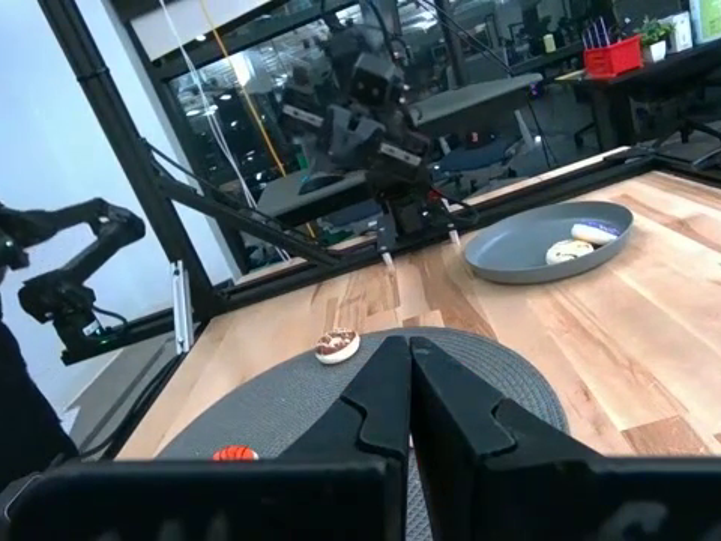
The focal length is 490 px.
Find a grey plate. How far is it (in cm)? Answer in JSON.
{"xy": [505, 250], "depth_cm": 61.7}
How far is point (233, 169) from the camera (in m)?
3.861
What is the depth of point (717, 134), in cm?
307.3
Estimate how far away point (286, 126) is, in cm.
59.1
